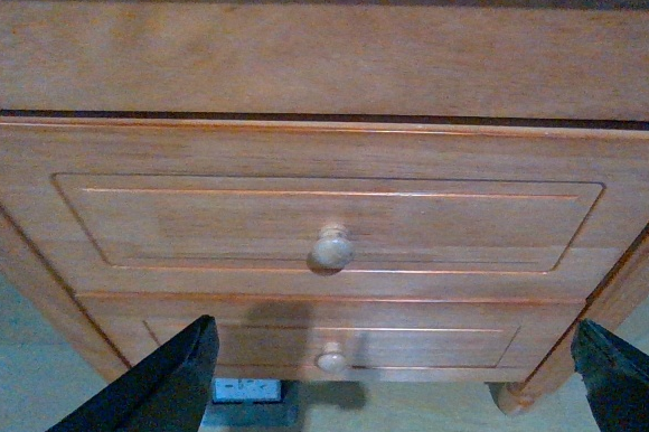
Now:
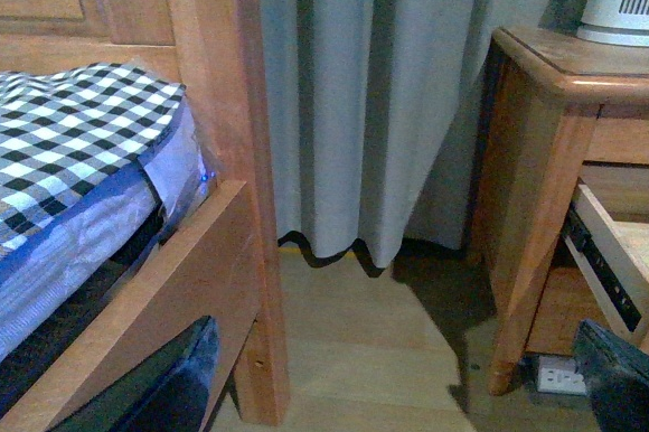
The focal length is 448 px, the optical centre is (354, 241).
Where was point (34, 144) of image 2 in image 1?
out of view
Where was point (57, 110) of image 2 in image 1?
out of view
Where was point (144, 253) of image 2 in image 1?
out of view
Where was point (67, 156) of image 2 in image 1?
out of view
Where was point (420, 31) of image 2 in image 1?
out of view
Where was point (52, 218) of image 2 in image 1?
out of view
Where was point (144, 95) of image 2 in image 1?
out of view
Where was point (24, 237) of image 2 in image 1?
out of view
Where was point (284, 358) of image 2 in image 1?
hidden
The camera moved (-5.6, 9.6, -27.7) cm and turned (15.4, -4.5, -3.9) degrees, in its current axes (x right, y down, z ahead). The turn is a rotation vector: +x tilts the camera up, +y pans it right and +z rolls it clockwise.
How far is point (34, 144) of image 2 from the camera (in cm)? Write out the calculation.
In image 1: out of view, so can't triangulate
Depth by eye ≈ 26.5 cm
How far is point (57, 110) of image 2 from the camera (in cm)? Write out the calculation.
In image 1: out of view, so can't triangulate
Depth by eye ≈ 30.6 cm
